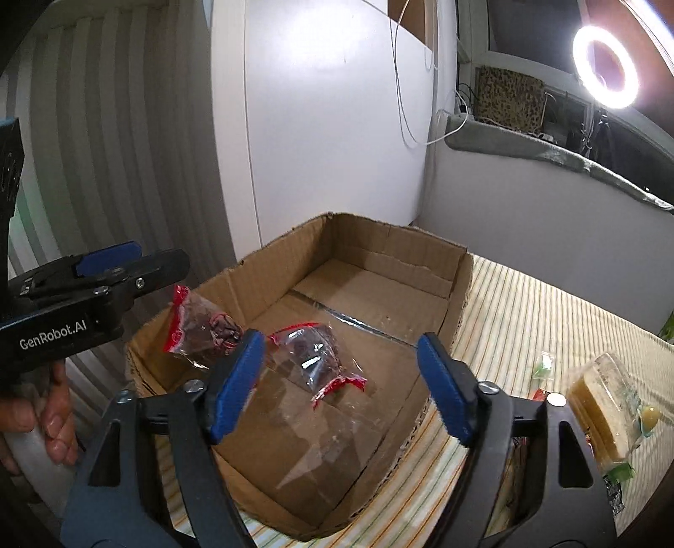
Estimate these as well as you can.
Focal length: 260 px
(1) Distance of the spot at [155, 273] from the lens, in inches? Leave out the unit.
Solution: 4.1
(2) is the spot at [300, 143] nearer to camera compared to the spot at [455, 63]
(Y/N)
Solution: Y
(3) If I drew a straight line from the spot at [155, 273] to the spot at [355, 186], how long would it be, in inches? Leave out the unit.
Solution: 14.0
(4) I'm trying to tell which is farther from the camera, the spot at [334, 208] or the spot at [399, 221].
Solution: spot at [399, 221]
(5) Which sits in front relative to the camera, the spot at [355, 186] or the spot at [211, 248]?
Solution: spot at [211, 248]
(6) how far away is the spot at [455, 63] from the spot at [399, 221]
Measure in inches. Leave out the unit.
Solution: 27.3
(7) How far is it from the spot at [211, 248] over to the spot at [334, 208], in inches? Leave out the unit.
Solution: 7.4
